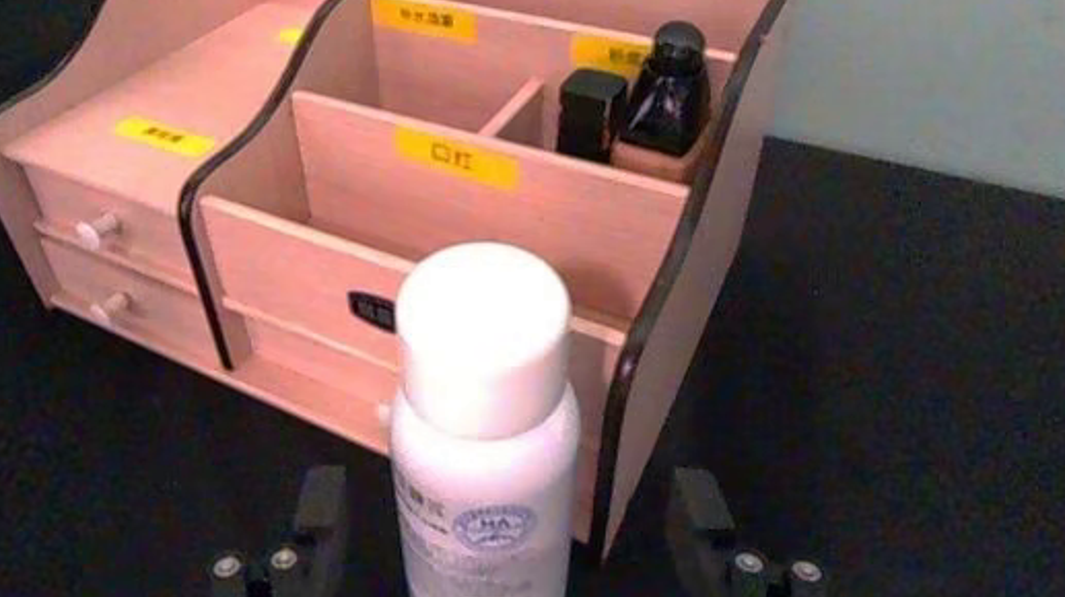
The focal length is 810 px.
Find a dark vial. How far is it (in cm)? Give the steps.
Position in the image: (668, 110)
Edge pixels: (655, 148), (695, 27)
Apparent size = sqrt((695 - 655)**2 + (148 - 27)**2) = 127 px
Physical size ~ 4.1 cm
Distance = focal length * physical size / apparent size = 810 * 4.1 / 127 = 26.1 cm
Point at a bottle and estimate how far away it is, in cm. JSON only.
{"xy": [485, 414], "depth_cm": 16.1}
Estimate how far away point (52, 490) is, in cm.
29.7
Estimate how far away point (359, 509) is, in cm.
28.9
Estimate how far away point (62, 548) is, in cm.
27.9
